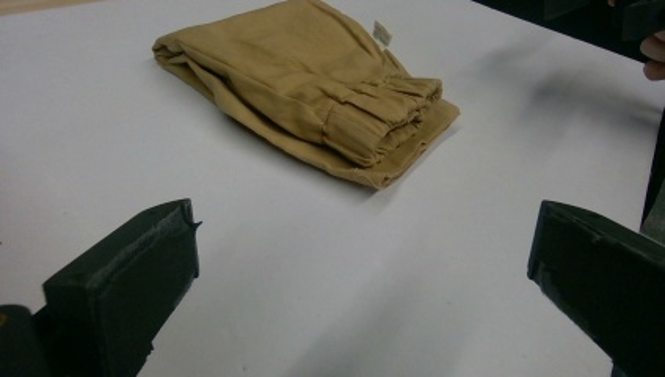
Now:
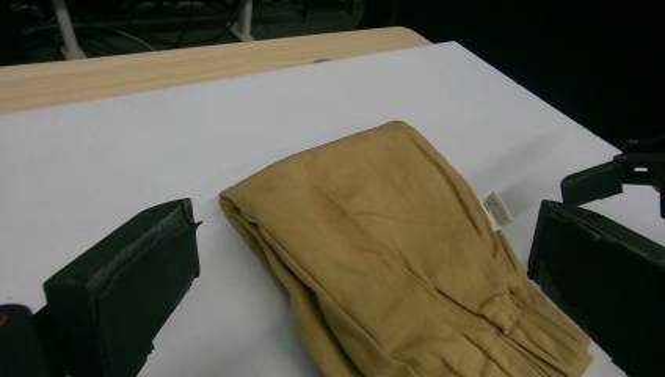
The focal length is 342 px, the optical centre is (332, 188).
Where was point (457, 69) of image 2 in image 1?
out of view
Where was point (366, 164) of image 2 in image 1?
[274, 23]
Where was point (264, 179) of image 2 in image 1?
[185, 30]
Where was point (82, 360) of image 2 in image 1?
on the gripper
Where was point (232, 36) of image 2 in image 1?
hidden
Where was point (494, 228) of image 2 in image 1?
[382, 49]
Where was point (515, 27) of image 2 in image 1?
out of view
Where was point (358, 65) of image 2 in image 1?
out of view
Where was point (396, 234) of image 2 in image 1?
[299, 57]
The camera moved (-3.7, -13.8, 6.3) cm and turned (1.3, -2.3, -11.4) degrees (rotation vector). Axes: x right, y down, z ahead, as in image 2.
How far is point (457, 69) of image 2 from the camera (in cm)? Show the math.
Same point in image 1: out of view, so can't triangulate
Depth by eye: about 48.0 cm
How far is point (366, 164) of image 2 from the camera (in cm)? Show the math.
Same point in image 1: (274, 23)
Lens distortion: small
Without the rotation = (274, 23) rotated by (-1.3, 2.3, 11.4) degrees = (321, 26)
Shift in y = 26 - 164 = -138 px
Pixels from centre = 26 - 188 = -162 px
Depth = (focal length * move down - pixels from centre * move ahead) / shift = (342 * (-13.8) - (-162) * 6.3) / (-138) = (-4719.6 - (-1020.6)) / (-138) = -3699 / (-138) = 26.8 cm
